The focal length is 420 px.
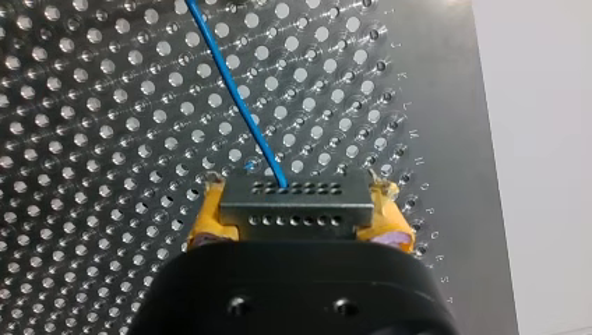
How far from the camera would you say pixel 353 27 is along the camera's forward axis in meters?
0.263

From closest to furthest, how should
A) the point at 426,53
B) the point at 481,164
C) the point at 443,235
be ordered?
the point at 426,53 < the point at 481,164 < the point at 443,235

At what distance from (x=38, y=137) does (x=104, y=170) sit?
1.94 inches

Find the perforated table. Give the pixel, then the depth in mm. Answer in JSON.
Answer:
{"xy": [90, 140], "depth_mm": 294}

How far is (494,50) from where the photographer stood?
0.886 ft

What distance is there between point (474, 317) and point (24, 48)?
381 millimetres

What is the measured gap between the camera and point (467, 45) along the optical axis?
0.264 meters

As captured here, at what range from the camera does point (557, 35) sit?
267 millimetres

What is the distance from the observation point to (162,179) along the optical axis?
0.993 feet

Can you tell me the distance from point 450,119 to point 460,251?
0.338ft

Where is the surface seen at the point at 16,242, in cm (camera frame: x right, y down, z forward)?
(-21.6, 5.4, 32.5)

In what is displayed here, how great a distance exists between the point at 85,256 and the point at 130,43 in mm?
168

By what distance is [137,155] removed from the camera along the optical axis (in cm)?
29.7

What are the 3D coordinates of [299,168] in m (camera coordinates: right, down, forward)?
(0.004, -0.003, 0.296)

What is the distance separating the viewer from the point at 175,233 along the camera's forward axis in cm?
31.8

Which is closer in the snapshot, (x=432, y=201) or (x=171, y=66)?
(x=171, y=66)

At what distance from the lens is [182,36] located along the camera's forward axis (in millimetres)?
268

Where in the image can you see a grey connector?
(293,196)

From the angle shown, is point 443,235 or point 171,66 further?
point 443,235

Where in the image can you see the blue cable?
(238,98)
